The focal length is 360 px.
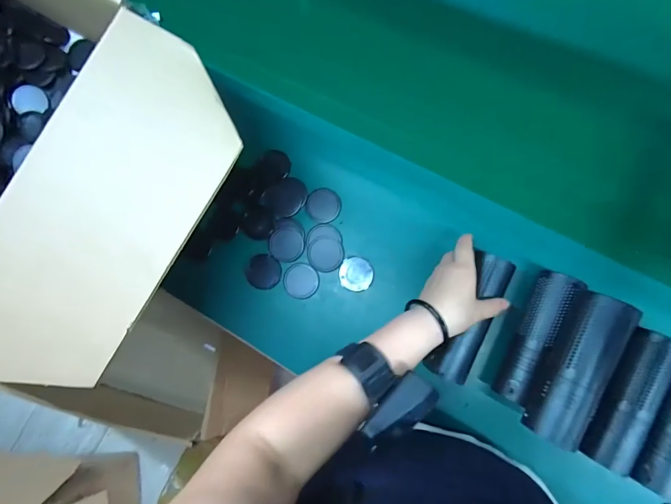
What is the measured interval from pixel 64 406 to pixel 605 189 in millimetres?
1283

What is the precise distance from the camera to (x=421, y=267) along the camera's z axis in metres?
0.522

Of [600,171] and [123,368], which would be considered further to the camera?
[123,368]

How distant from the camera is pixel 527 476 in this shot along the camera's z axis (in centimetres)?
40.6

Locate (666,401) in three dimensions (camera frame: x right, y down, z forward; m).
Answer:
(0.369, 0.166, 0.404)

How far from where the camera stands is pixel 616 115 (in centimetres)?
52.5

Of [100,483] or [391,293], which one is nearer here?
[391,293]

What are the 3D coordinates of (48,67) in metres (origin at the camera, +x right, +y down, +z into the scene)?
(-0.498, -0.319, 0.629)

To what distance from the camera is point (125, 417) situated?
1052 millimetres

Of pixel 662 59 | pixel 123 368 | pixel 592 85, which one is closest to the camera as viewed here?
pixel 662 59

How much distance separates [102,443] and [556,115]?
168.4 cm

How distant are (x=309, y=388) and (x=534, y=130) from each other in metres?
0.559

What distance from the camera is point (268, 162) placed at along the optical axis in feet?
1.814

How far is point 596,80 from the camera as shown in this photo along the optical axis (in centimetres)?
54.5

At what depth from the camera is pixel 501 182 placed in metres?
0.645

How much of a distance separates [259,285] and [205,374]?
0.752 m

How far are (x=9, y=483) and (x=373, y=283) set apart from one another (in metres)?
1.226

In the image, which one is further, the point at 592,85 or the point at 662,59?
the point at 592,85

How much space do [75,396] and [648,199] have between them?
129.0 centimetres

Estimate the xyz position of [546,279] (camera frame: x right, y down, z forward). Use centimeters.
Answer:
(26.1, 3.4, 44.9)

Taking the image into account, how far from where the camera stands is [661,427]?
405 mm

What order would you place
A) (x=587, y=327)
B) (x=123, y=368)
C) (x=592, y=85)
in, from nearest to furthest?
(x=587, y=327) < (x=592, y=85) < (x=123, y=368)

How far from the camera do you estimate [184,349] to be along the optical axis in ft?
3.604
